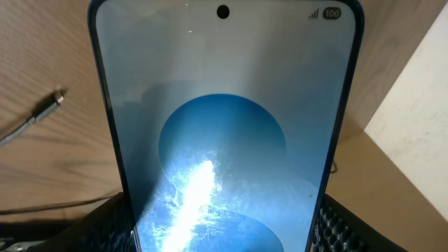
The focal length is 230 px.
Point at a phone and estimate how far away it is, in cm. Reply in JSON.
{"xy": [226, 71], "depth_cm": 6.7}
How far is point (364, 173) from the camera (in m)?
0.776
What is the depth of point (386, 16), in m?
0.307
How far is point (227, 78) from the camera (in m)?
0.067
